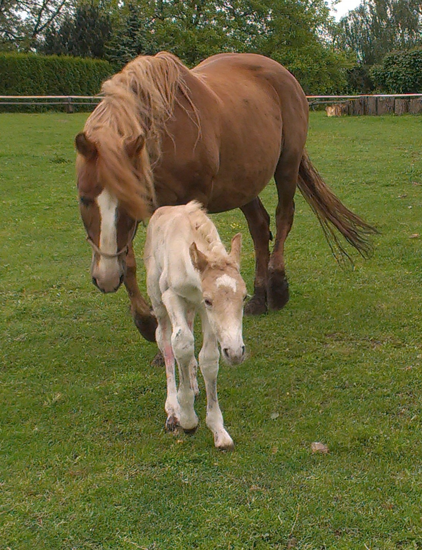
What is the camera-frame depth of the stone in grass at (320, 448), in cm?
328.5
